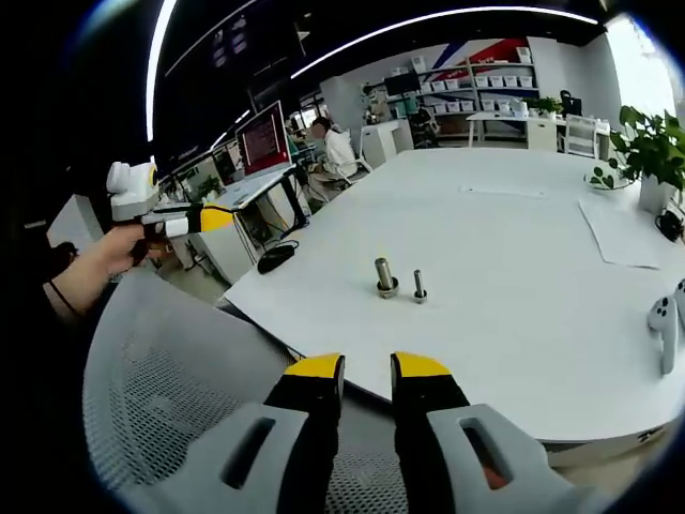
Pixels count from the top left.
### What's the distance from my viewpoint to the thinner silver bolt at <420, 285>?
~319 mm

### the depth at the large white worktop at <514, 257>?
~340 mm

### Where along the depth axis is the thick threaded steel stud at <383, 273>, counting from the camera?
~343 mm

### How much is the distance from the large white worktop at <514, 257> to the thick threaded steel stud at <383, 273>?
~243 mm

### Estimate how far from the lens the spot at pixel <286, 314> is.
~408 mm

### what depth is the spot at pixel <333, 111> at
~4813 mm

